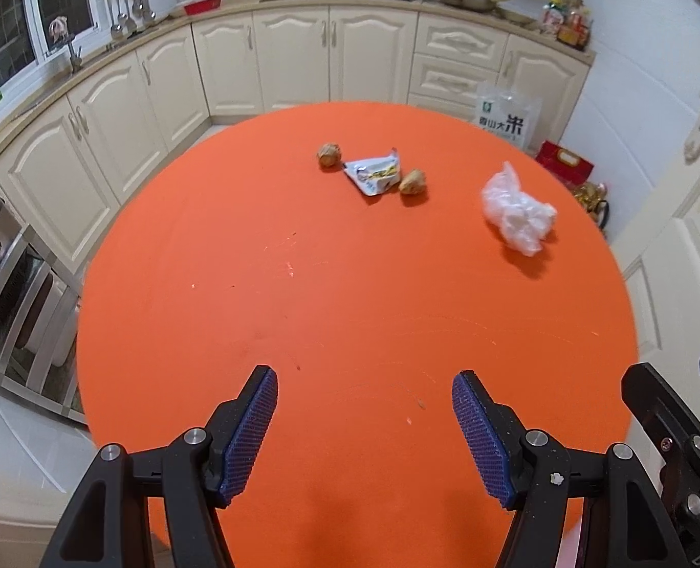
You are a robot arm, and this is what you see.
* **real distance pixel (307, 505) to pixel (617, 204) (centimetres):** 120.9
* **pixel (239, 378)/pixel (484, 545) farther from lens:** pixel (239, 378)
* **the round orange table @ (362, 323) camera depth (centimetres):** 24.6
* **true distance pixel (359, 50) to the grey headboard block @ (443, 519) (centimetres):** Not visible
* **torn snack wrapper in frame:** Yes
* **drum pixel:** Not in frame
